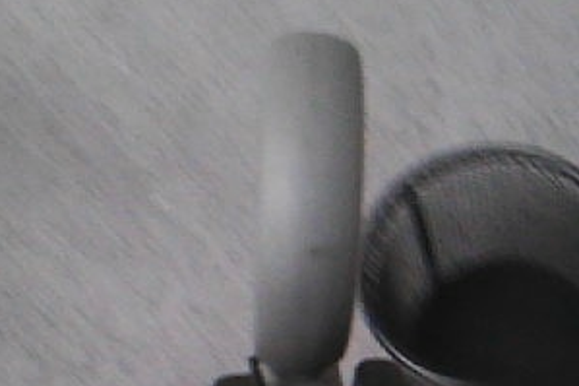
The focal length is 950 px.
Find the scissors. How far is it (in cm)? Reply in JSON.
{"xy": [312, 196], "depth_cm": 9.5}
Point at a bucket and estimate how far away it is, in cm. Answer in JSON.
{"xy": [496, 293], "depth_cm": 40.0}
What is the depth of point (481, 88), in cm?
45.3
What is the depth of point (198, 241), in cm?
45.0
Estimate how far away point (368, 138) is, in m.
0.455
